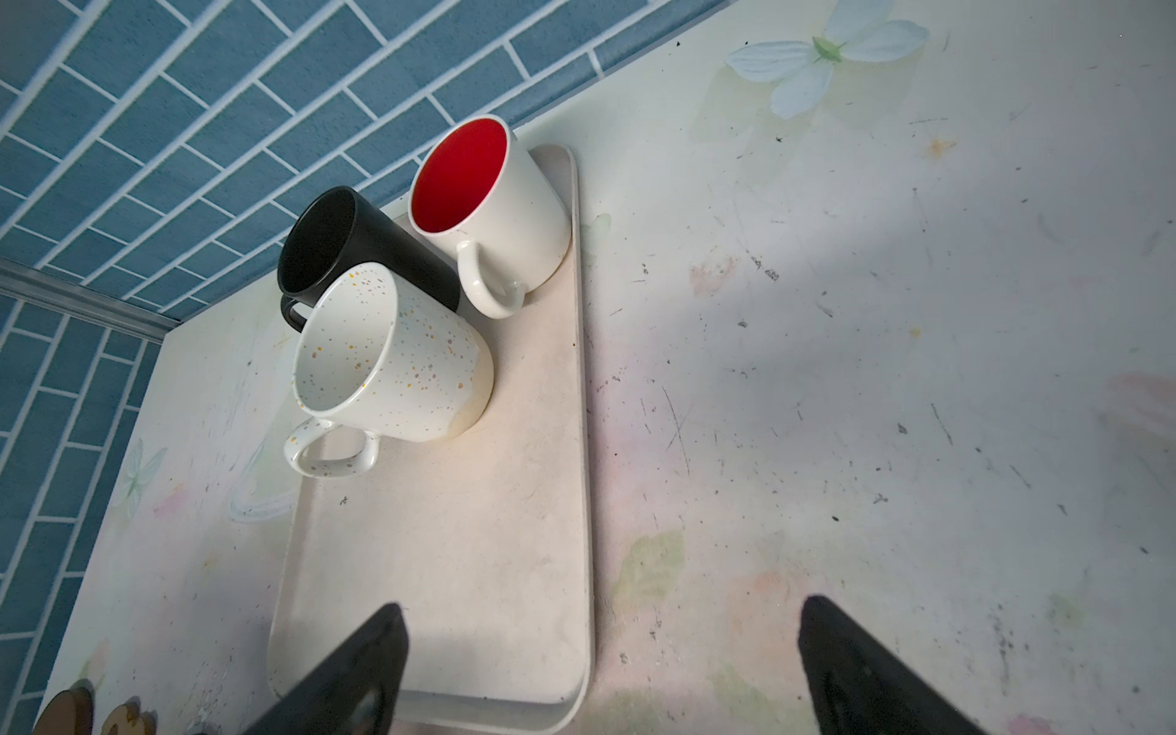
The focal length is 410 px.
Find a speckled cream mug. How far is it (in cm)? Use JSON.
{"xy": [394, 365], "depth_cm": 22.2}
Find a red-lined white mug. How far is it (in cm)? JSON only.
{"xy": [487, 210], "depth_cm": 24.4}
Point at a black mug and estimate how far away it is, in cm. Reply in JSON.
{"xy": [320, 236], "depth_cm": 31.0}
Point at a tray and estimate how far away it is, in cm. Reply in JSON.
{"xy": [455, 534], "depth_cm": 27.9}
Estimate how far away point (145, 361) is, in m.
0.63
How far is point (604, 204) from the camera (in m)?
0.32
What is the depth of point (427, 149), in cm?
45.4
